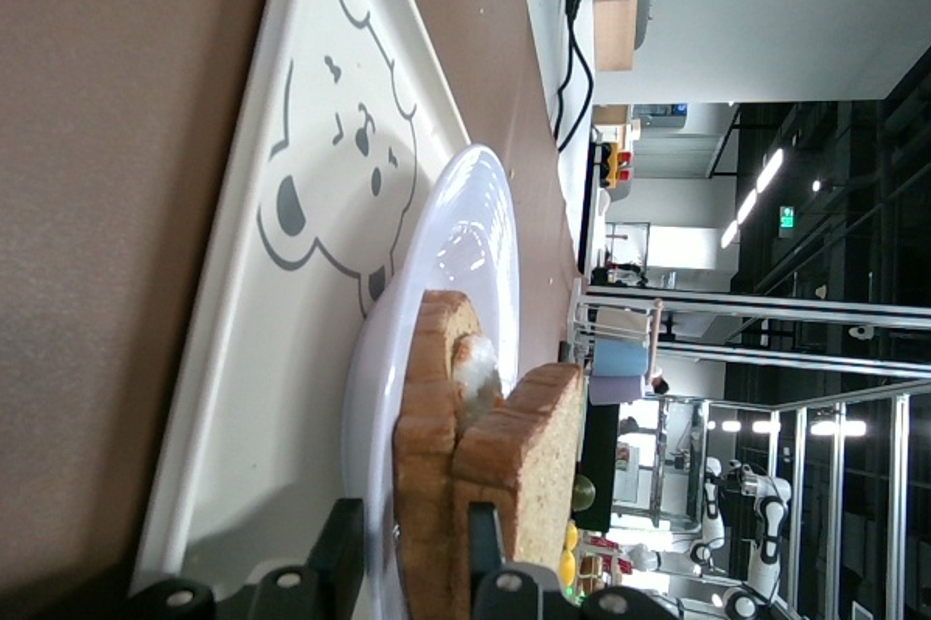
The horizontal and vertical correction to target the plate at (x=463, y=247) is 15 mm right and 89 mm up.
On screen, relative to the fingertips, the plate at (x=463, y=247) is higher.
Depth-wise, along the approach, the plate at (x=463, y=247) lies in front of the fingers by 120 mm.
